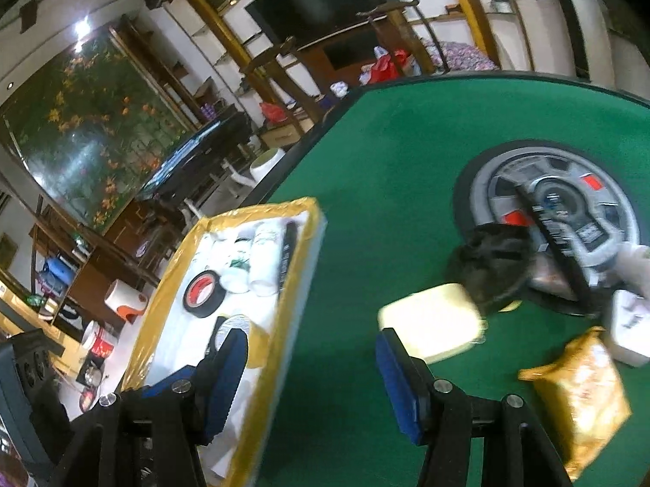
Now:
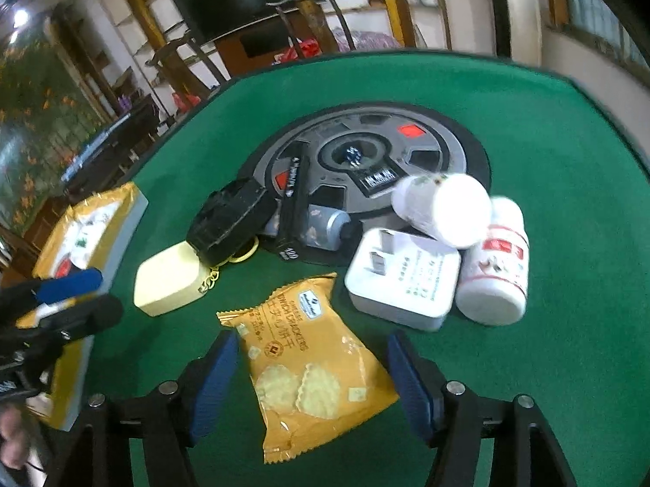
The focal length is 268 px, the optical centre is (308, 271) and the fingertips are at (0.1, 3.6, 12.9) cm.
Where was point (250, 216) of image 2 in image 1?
[529, 268]
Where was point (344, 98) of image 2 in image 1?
[516, 132]
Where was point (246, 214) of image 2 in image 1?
[528, 267]
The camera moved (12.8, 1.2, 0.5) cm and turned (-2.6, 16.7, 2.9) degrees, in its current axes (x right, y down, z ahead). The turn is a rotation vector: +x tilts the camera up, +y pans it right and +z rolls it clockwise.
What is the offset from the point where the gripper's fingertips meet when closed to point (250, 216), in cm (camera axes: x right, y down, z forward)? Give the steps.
Same point in image 1: (529, 268)
Lens distortion: too large to triangulate
Depth ≈ 15.7 cm
Right of the camera ≈ -3.5 cm
Down from the camera ≈ -3.4 cm
Offset = (right, down, depth) - fingertips = (-3.5, -3.4, 15.7) - (0.1, 3.6, 12.9) = (-3.6, -7.0, 2.8) cm
Would the fingertips close on that exact spot? no
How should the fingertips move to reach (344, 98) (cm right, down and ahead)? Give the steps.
Same point in image 1: (516, 132)
Lens distortion: too large to triangulate
Depth ≈ 25.7 cm
Right of the camera ≈ 4.1 cm
Down from the camera ≈ -19.7 cm
Offset = (right, down, depth) - fingertips = (4.1, -19.7, 25.7) - (0.1, 3.6, 12.9) = (4.0, -23.3, 12.8) cm
Would the fingertips close on that exact spot? no
